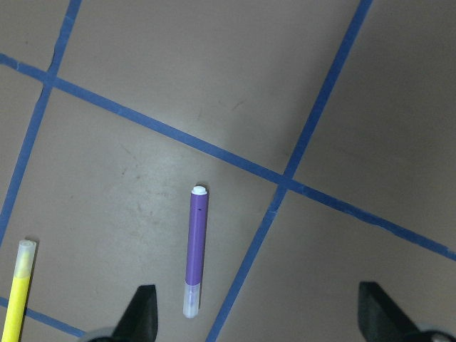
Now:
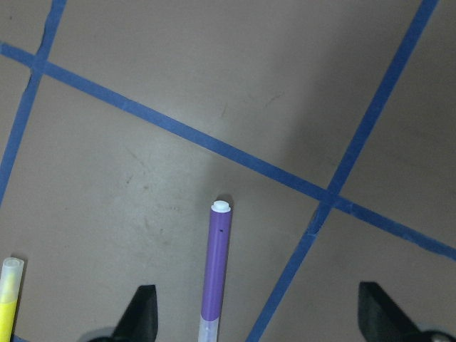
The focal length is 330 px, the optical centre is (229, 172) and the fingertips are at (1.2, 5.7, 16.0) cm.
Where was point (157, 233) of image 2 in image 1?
[148, 215]
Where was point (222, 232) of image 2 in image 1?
[201, 211]
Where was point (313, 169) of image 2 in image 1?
[271, 159]
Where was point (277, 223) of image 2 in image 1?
[245, 203]
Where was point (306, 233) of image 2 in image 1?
[268, 210]
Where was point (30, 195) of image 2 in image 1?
[42, 187]
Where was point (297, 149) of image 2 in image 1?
[258, 143]
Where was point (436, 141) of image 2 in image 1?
[365, 134]
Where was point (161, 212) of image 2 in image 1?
[151, 197]
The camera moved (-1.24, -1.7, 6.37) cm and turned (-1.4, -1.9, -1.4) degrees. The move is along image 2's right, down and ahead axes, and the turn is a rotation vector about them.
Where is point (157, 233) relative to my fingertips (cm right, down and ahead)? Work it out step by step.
Same point in image 1: (148, 215)
Lens distortion: small
With the camera's turn undone = (148, 215) rotated by (1.4, 1.9, 1.4) degrees = (159, 205)
Parallax in y = 205 − 233 = -28 px
Pixels from centre = 205 − 172 = 33 px
Depth = (focal length × move down − pixels from centre × move ahead) ÷ parallax = (330 × (-1.7) − 33 × 6.37) ÷ (-28) = (-561 − 210.21) ÷ (-28) = -771.21 ÷ (-28) = 27.5 cm
Right of the camera = (x − centre x) × depth ÷ focal length = (157 − 229) × 27.5 ÷ 330 = -6.0 cm
Down from the camera = (y − centre y) × depth ÷ focal length = (233 − 172) × 27.5 ÷ 330 = 5.1 cm
Offset = (right, down, depth) − fingertips = (-6.0, 5.1, 27.5) − (1.2, 5.7, 16.0) = (-7.2, -0.6, 11.5) cm
If I closed now, would that point be between the fingertips? no
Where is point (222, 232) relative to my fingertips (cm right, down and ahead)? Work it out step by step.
Same point in image 1: (201, 211)
Lens distortion: small
With the camera's turn undone = (201, 211) rotated by (1.4, 1.9, 1.4) degrees = (211, 202)
Parallax in y = 202 − 232 = -30 px
Pixels from centre = 202 − 172 = 30 px
Depth = (focal length × move down − pixels from centre × move ahead) ÷ parallax = (330 × (-1.7) − 30 × 6.37) ÷ (-30) = (-561 − 191.1) ÷ (-30) = -752.1 ÷ (-30) = 25.1 cm
Right of the camera = (x − centre x) × depth ÷ focal length = (222 − 229) × 25.1 ÷ 330 = -0.5 cm
Down from the camera = (y − centre y) × depth ÷ focal length = (232 − 172) × 25.1 ÷ 330 = 4.6 cm
Offset = (right, down, depth) − fingertips = (-0.5, 4.6, 25.1) − (1.2, 5.7, 16.0) = (-1.7, -1.1, 9.1) cm
If I closed now, would that point be between the fingertips? no
